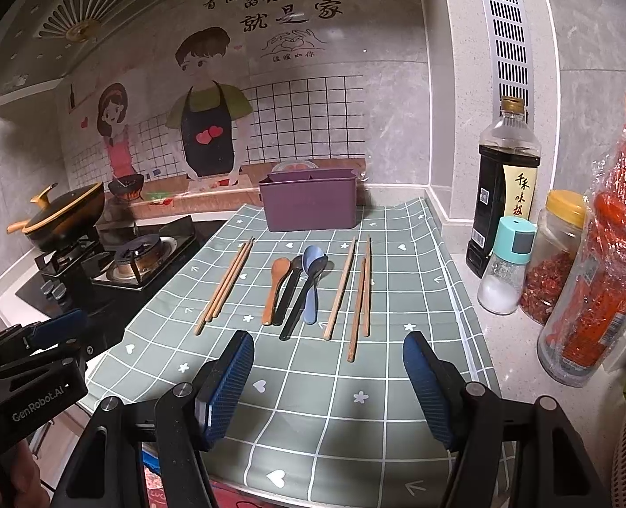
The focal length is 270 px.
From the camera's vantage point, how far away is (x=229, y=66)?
20.57 inches

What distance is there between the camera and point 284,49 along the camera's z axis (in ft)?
1.59

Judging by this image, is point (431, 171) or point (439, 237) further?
point (431, 171)

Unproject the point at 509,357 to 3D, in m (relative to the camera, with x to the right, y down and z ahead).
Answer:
(0.217, 0.114, 0.227)

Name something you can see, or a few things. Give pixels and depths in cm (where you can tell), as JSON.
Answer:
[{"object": "orange spoon", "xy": [274, 284], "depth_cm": 39.2}, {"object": "blue spoon", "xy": [311, 311], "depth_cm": 33.5}, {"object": "orange-capped bottle", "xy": [608, 246]}, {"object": "green checked mat", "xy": [400, 308], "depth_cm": 32.2}, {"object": "soy sauce bottle", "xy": [504, 185], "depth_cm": 27.6}, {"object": "salt shaker", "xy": [507, 266], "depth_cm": 25.9}]

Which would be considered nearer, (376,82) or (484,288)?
(484,288)

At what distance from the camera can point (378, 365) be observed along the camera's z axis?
0.25m

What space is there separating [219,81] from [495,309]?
0.73 meters

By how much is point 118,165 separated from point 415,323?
98.7 centimetres

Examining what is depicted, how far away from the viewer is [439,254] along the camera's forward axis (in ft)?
1.29

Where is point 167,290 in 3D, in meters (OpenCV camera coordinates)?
(-0.238, 0.057, 0.395)

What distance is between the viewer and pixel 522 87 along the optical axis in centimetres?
26.5

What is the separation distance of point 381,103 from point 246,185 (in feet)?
1.28

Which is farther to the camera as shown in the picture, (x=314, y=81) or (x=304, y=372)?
(x=314, y=81)

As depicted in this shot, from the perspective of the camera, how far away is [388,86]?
1.599 ft

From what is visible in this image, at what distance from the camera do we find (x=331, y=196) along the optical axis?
19.93 inches

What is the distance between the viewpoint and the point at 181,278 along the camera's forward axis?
16.77 inches

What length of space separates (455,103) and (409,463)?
0.44 metres
